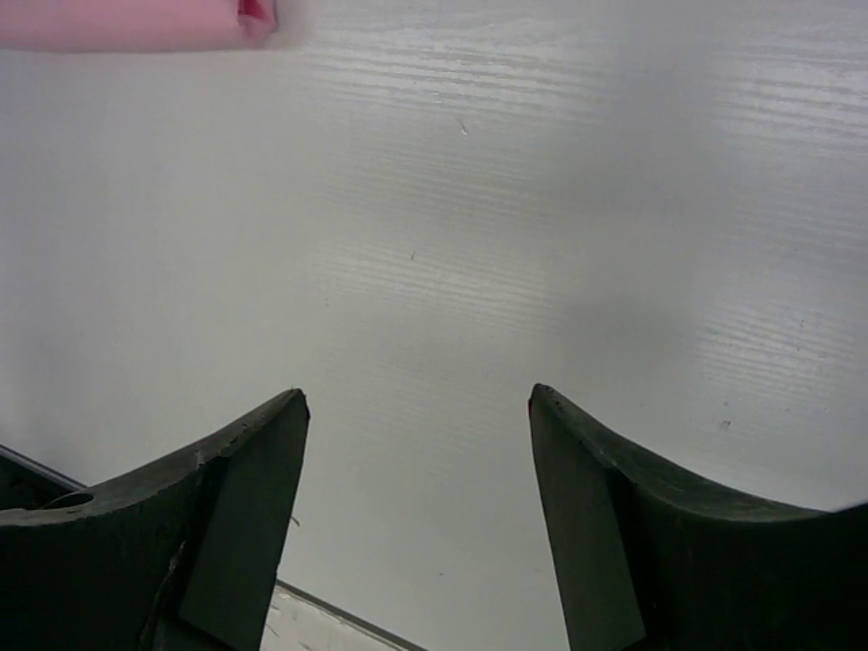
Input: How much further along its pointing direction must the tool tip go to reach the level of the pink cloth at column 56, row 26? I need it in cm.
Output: roughly 26.0cm
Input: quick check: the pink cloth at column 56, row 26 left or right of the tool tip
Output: left
